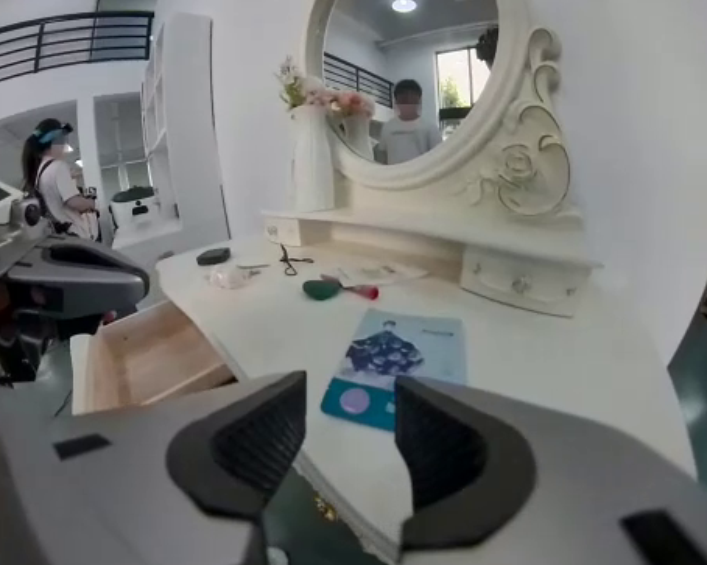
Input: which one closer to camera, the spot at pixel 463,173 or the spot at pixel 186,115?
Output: The spot at pixel 463,173
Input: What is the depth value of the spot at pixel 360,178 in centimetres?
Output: About 50.5 cm
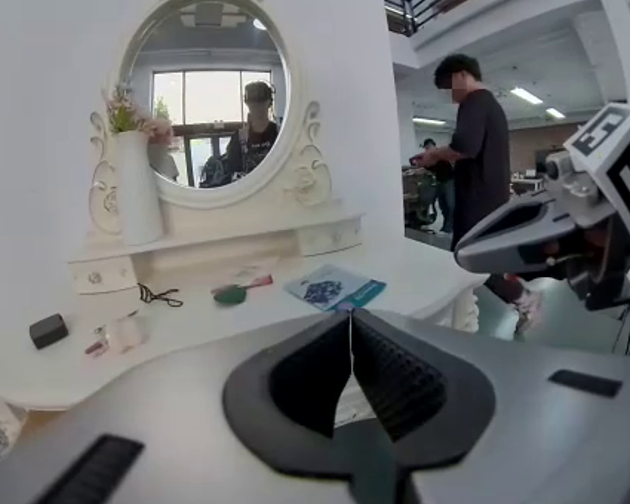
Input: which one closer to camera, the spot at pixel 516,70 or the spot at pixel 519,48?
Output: The spot at pixel 519,48
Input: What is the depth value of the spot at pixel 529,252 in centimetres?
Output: About 12.5 cm
